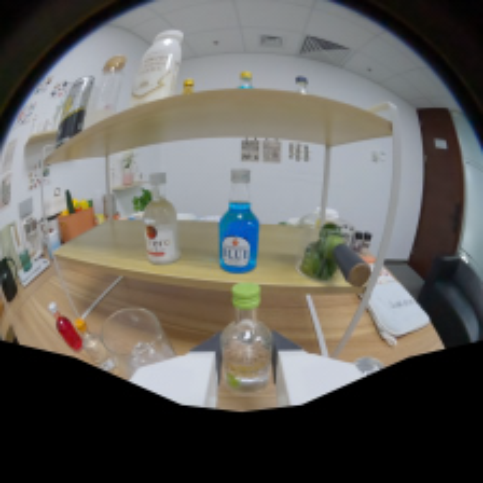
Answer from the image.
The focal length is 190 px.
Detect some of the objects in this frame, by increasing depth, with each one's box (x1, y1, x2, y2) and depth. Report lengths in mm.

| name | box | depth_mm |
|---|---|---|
| glass jar | [295, 207, 345, 280] | 167 |
| clear glass bowl | [101, 308, 175, 377] | 168 |
| blue liquid bottle | [220, 168, 259, 274] | 169 |
| clear glass liquor bottle | [142, 172, 181, 265] | 175 |

